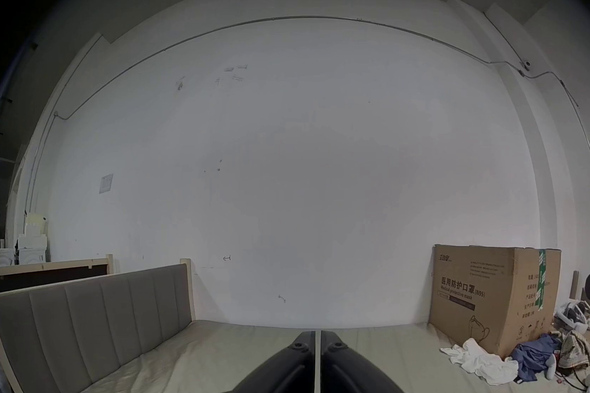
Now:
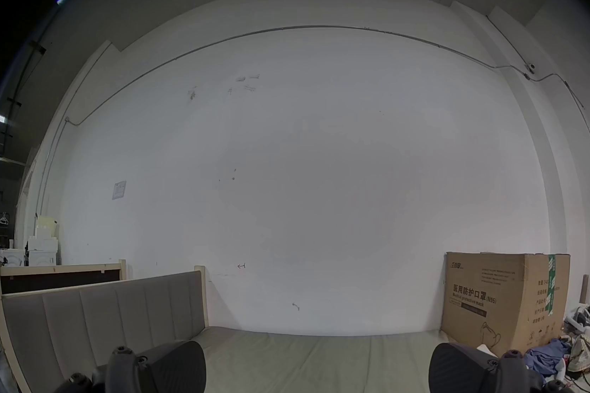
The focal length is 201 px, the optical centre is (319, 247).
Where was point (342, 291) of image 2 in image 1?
[329, 283]
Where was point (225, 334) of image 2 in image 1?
[211, 327]
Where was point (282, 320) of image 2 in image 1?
[269, 313]
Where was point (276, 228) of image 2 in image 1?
[261, 219]
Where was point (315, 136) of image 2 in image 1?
[302, 126]
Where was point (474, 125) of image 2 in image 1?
[465, 118]
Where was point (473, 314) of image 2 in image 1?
[462, 307]
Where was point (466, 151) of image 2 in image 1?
[457, 143]
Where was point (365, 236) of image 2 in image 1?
[352, 227]
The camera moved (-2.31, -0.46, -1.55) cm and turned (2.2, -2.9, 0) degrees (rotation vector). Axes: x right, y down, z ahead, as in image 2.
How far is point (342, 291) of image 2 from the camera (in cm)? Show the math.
Match in image 1: (329, 283)
Lens distortion: small
Corrected for the turn = (329, 283) rotated by (-2.2, 2.9, 0) degrees = (339, 291)
Shift in x = 339 - 342 = -3 px, too small to triangulate
Depth by eye ≈ 112.3 cm
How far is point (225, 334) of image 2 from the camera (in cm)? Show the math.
Match in image 1: (211, 327)
Lens distortion: too large to triangulate
Depth by eye ≈ 101.8 cm
